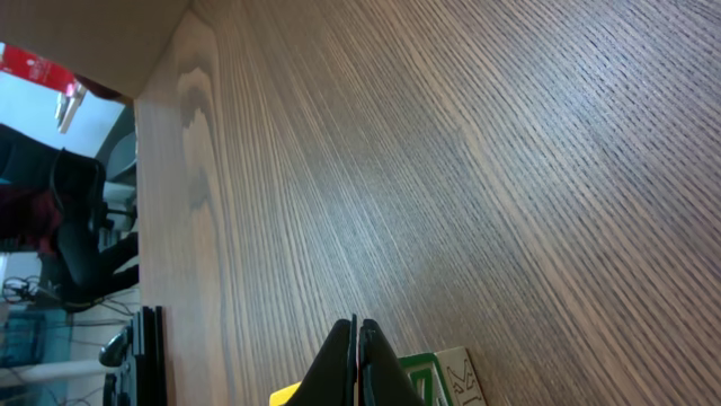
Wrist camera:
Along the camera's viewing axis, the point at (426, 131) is 207 millimetres out.
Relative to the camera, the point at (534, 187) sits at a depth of 163 millimetres.
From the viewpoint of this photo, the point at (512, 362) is 154 millimetres away.
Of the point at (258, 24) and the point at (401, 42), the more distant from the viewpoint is the point at (258, 24).
